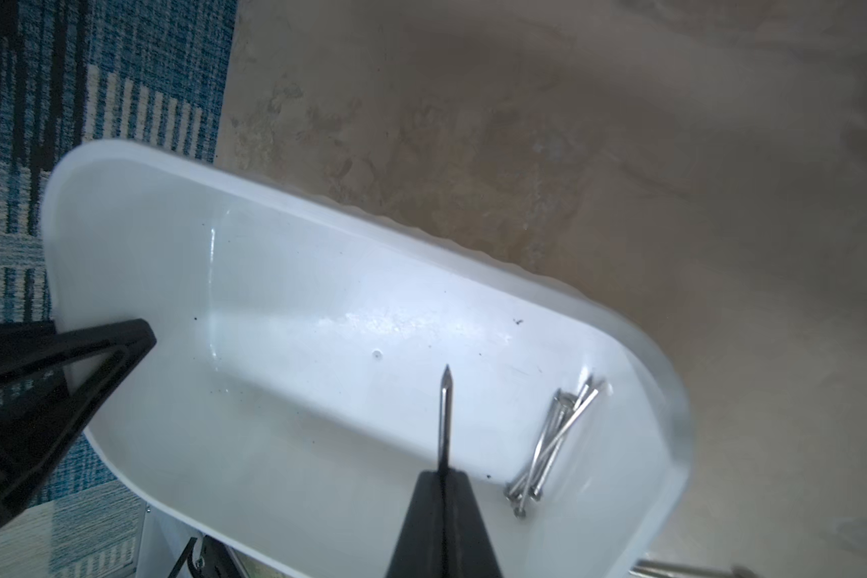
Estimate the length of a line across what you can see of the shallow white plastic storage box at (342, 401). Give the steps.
Actual size ≈ 24.7 cm
Edges: (51, 294), (664, 520)
Size in the image = √((664 - 51)² + (520 - 294)²) = 653 px
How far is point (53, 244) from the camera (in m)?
0.136
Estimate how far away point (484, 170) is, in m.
0.213
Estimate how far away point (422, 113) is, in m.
0.240
